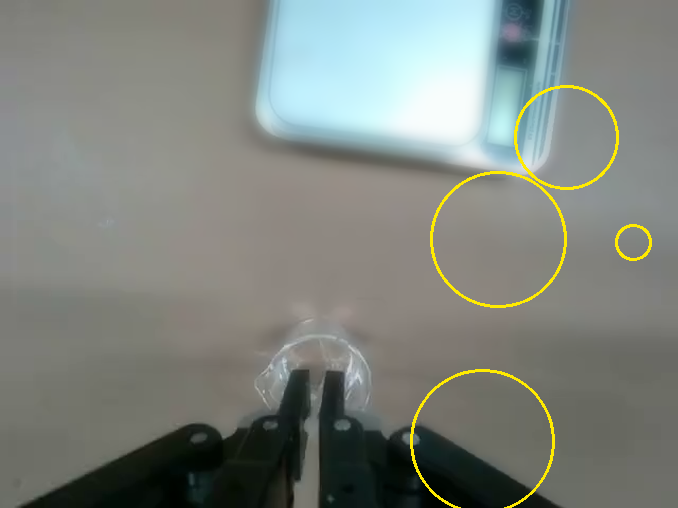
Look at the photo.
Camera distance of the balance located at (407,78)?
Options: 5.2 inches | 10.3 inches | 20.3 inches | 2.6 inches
10.3 inches
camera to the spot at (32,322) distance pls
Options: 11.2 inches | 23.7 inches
11.2 inches
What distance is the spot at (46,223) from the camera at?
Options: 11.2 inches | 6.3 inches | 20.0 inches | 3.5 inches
11.2 inches
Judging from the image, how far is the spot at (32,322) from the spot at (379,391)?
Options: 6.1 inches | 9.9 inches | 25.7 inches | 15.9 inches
9.9 inches
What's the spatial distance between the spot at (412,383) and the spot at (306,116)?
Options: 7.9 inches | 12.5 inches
7.9 inches
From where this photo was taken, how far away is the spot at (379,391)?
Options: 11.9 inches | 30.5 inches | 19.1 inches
11.9 inches
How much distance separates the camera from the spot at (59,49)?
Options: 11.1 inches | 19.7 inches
11.1 inches
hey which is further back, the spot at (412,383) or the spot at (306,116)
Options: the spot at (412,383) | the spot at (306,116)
the spot at (412,383)
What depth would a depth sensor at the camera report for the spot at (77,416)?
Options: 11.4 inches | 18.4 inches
11.4 inches
